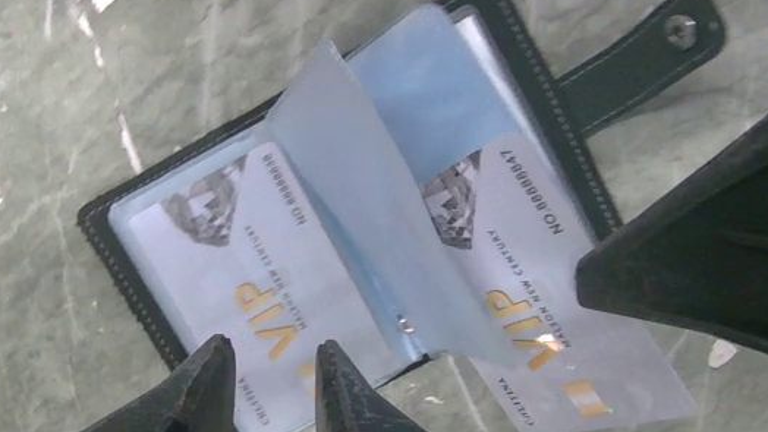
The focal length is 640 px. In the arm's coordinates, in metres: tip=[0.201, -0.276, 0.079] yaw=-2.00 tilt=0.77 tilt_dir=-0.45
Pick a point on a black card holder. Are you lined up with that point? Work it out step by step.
Black card holder: at (579, 101)
Going straight down, the gripper lands at: (278, 308)
Offset right in the picture ≈ 0.098 m
Offset up in the picture ≈ 0.069 m
Picture right, in the arm's axes = (cos(yaw), sin(yaw)) = (cos(-2.00), sin(-2.00)) = (-0.416, -0.909)
Picture up, in the arm's axes = (-sin(yaw), cos(yaw)) = (0.909, -0.416)
Move = offset right × picture right + offset up × picture up = 0.098 × (-0.416, -0.909) + 0.069 × (0.909, -0.416) = (0.022, -0.118) m
Target = tip + move = (0.201, -0.276) + (0.022, -0.118) = (0.223, -0.394) m
Length of the move = √(0.022² + (-0.118)²) = 0.120 m
Lined up (within 0.02 m)? 0.120 ≥ 0.02, so no
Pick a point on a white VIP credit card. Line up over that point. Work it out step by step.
White VIP credit card: at (244, 259)
Going straight down, the gripper lands at: (278, 308)
Offset right in the picture ≈ -0.012 m
Offset up in the picture ≈ 0.016 m
Picture right, in the arm's axes = (cos(yaw), sin(yaw)) = (cos(-2.00), sin(-2.00)) = (-0.416, -0.909)
Picture up, in the arm's axes = (-sin(yaw), cos(yaw)) = (0.909, -0.416)
Move = offset right × picture right + offset up × picture up = -0.012 × (-0.416, -0.909) + 0.016 × (0.909, -0.416) = (0.020, 0.004) m
Target = tip + move = (0.201, -0.276) + (0.020, 0.004) = (0.221, -0.272) m
Length of the move = √(0.020² + 0.004²) = 0.02040 m
Lined up to begin with (within 0.02 m)? 0.02040 ≥ 0.02, so no
